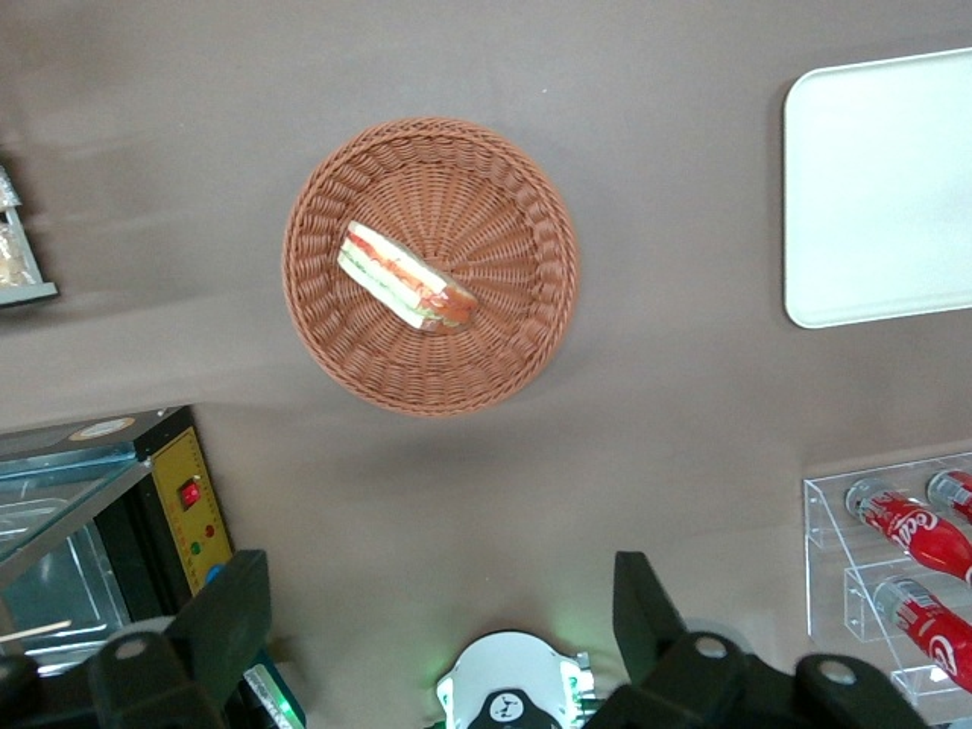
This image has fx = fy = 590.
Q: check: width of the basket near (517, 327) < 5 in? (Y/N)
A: N
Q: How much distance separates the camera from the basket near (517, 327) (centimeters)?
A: 63.3
